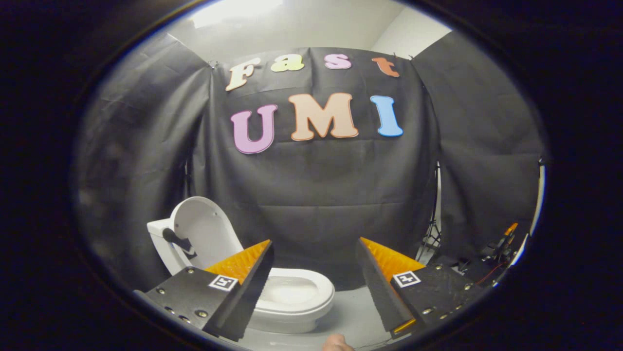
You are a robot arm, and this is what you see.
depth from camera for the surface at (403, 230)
I'd say 79.4 cm.

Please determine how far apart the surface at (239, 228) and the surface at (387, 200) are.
86.2 cm or so.

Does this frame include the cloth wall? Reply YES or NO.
YES

